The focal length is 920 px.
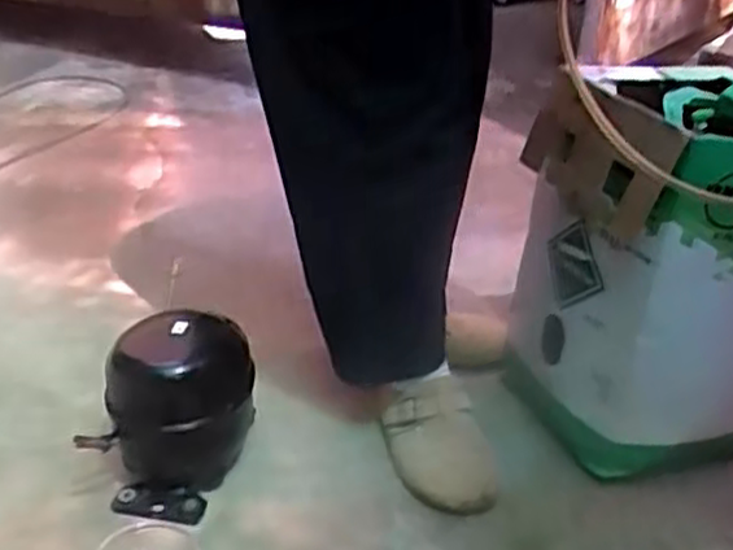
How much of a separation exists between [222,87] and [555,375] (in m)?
1.299

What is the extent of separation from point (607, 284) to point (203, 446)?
0.458 m

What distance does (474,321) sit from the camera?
1240 millimetres

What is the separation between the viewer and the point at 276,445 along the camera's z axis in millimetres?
1065

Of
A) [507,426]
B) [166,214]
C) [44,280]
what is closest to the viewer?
[507,426]

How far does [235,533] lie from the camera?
938mm

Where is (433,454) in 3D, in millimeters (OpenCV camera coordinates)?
(72, 192, 978)

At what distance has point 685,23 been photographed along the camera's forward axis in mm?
2106

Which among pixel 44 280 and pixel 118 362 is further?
pixel 44 280

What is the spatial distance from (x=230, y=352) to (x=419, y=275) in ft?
0.740

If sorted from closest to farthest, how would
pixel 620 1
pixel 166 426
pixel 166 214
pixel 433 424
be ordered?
pixel 166 426 → pixel 433 424 → pixel 166 214 → pixel 620 1

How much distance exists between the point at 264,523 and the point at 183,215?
739 mm

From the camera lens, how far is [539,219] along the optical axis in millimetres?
1092

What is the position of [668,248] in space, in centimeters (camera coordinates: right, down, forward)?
(29.9, -2.6, 89.5)

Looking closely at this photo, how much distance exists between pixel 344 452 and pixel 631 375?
0.334m

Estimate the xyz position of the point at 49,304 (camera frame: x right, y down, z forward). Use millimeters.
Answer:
(-451, 42, 1321)

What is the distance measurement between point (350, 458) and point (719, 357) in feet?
1.384

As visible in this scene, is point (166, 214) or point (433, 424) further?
point (166, 214)

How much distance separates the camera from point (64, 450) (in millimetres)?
1032

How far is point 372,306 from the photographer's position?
102.5 centimetres

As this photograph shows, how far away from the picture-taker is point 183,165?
170.7 cm

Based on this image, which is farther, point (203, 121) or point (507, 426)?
point (203, 121)

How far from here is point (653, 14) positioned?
192.9 centimetres
